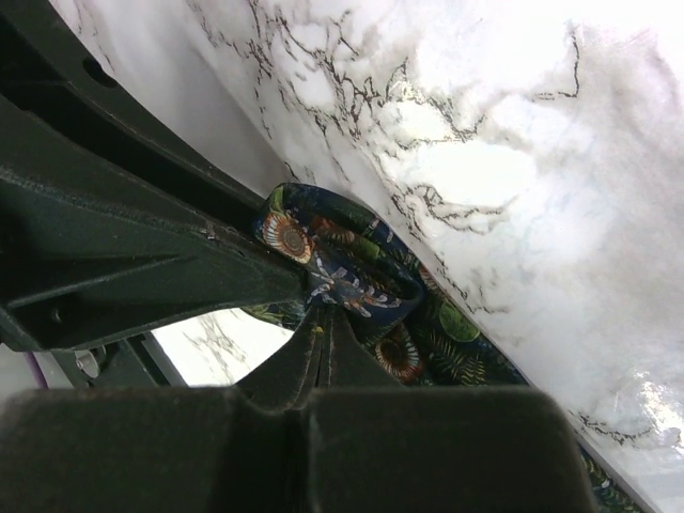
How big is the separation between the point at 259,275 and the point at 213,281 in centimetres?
1.4

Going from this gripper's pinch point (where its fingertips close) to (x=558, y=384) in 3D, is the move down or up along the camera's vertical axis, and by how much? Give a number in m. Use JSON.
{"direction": "down", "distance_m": 0.020}

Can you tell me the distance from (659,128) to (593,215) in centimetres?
2.4

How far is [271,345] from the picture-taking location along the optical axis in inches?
7.93

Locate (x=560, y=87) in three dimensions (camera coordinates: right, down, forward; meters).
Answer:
(0.055, -0.043, 0.105)

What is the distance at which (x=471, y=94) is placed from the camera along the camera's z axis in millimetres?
117

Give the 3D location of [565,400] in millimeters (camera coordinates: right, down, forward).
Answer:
(70, 45, 132)

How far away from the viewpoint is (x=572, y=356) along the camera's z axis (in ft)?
0.413

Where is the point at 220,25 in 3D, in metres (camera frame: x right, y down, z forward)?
(-0.046, -0.087, 0.154)

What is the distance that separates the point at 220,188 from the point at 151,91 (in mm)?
94

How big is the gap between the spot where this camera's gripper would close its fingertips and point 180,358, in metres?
0.146

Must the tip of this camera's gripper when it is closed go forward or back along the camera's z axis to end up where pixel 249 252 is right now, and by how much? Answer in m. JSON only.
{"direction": "back", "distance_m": 0.028}

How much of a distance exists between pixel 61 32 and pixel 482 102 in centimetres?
11.4

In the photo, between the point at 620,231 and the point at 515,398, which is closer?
the point at 515,398

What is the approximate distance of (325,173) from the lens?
152mm

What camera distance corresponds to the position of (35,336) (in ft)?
0.390

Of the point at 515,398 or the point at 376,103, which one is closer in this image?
the point at 515,398

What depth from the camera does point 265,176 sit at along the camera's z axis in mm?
167

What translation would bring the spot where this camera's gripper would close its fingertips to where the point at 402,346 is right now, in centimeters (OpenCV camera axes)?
(2.7, 1.2, 0.1)

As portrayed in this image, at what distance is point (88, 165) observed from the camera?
0.325ft

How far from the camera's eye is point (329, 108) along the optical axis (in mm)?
142

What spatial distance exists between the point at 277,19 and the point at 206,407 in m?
0.143

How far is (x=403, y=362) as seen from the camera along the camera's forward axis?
14.9 centimetres

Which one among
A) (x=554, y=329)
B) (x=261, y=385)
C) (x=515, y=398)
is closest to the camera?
(x=515, y=398)

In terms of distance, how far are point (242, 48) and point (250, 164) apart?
0.139 ft

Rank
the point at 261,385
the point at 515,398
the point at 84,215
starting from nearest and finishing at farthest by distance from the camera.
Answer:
the point at 515,398, the point at 261,385, the point at 84,215

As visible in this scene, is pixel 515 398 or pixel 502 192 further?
pixel 502 192
